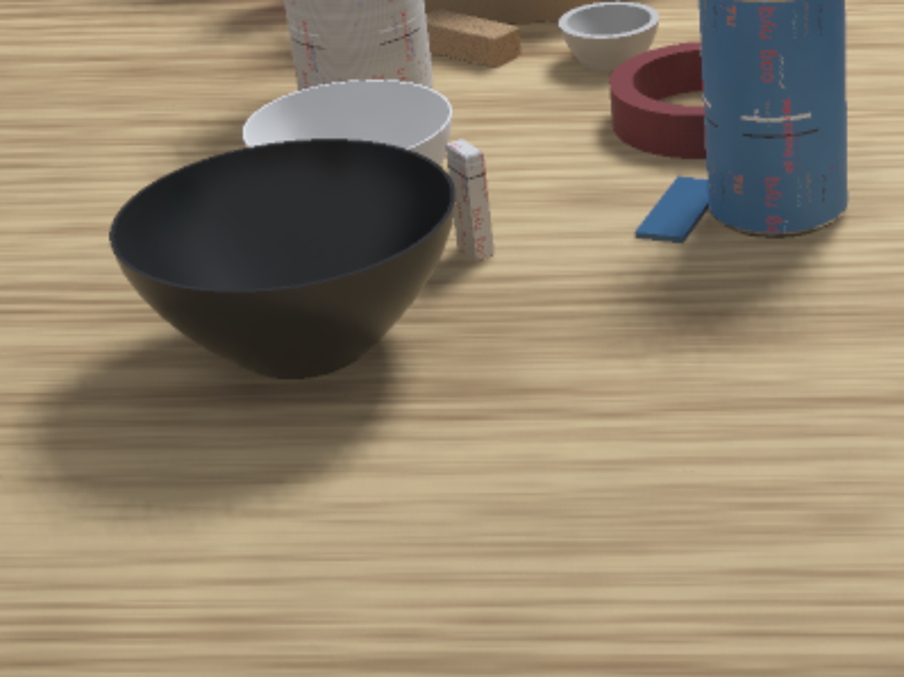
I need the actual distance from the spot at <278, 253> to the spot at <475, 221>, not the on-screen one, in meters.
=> 0.090
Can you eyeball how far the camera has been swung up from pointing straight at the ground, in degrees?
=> 61
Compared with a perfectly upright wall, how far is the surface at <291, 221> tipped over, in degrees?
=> 35
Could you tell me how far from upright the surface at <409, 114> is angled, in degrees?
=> 19
